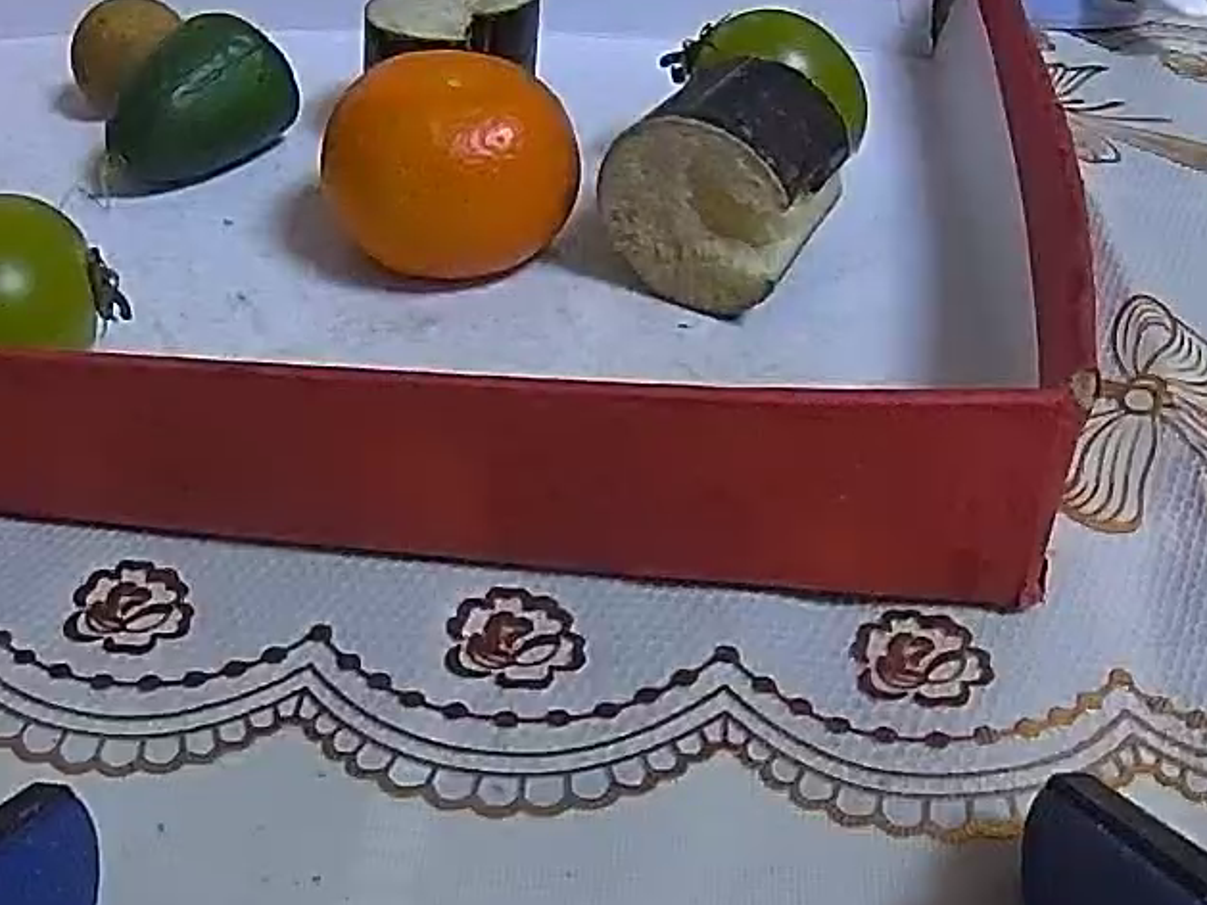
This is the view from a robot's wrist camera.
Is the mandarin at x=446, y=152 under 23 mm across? no
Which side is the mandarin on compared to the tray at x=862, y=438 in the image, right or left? left
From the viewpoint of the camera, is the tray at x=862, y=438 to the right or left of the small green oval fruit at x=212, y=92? right
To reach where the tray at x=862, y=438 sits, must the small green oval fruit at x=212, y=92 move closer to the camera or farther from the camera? closer
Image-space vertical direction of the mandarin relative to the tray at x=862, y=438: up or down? up
